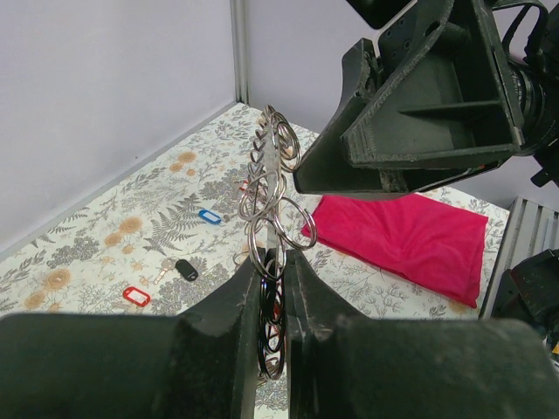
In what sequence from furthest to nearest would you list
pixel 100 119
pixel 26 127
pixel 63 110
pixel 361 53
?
pixel 100 119 → pixel 63 110 → pixel 26 127 → pixel 361 53

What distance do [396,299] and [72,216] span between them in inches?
23.93

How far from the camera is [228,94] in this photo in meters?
0.94

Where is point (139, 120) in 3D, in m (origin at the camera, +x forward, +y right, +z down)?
(0.728, -0.307, -0.203)

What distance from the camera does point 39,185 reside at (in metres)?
0.61

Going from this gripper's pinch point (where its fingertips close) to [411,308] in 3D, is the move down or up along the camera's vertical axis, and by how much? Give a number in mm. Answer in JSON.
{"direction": "down", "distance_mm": 132}

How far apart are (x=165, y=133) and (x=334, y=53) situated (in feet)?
1.42

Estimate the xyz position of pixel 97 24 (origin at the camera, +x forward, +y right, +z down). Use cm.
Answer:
(56.7, -31.1, -32.1)

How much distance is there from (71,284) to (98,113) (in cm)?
32.1

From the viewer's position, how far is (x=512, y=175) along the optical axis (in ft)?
2.31

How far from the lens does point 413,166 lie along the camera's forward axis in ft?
0.45

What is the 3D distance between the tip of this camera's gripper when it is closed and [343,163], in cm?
5.8

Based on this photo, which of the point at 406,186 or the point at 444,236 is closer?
the point at 406,186

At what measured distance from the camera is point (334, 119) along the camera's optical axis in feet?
0.58

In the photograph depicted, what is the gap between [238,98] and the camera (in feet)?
3.19

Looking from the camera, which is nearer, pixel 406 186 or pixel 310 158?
pixel 310 158

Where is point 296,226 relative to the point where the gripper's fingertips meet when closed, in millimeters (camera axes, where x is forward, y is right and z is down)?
(490, 32, 5)

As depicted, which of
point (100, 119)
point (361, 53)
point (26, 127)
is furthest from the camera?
point (100, 119)

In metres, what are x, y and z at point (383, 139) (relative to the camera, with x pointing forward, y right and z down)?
(0.130, 0.039, -0.029)

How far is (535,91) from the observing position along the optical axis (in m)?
0.19

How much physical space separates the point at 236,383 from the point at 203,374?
1.6 centimetres

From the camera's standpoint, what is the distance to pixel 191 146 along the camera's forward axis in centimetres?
80.1

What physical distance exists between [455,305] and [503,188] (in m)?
0.34

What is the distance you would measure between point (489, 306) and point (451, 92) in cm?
50.4

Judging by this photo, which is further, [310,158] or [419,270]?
[419,270]

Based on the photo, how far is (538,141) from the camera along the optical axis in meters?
0.22

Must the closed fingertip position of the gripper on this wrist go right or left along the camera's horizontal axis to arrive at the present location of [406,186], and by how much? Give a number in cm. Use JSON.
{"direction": "right", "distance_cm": 7.5}
